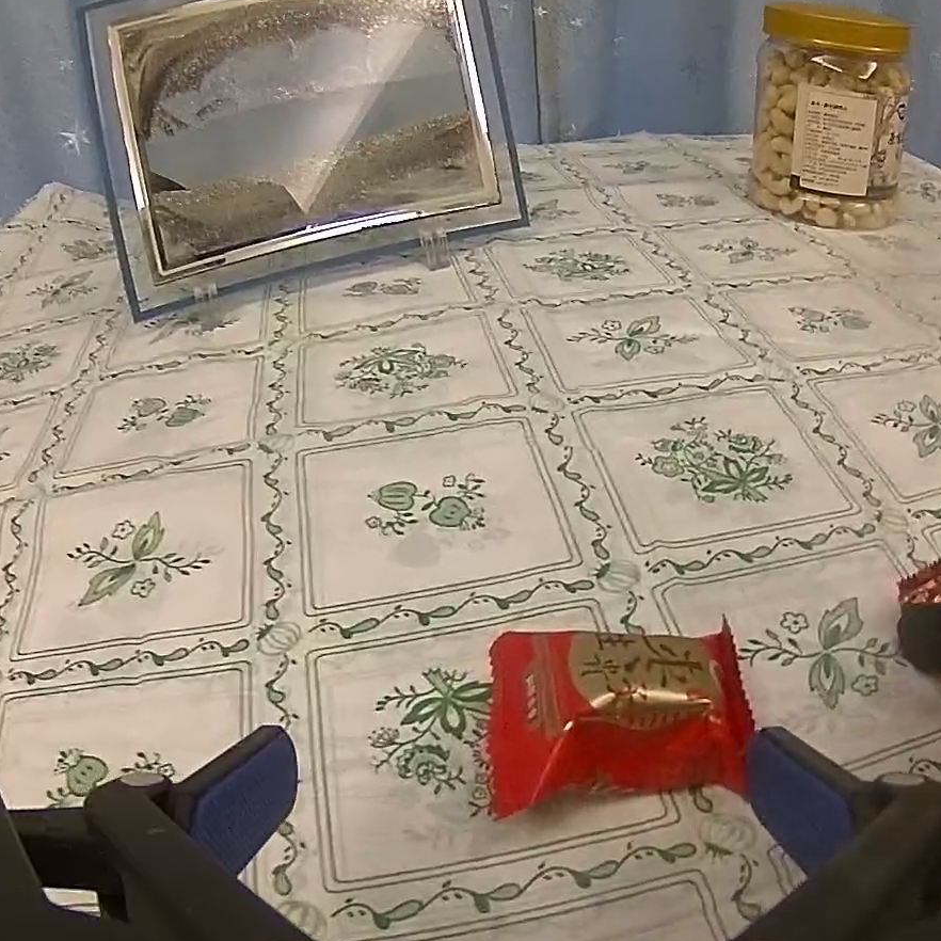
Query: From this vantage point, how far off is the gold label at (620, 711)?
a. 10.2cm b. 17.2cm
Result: b
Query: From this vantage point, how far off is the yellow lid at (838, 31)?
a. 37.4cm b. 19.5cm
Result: a
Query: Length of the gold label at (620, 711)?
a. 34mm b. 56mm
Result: a
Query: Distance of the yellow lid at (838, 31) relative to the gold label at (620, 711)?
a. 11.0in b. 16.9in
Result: b
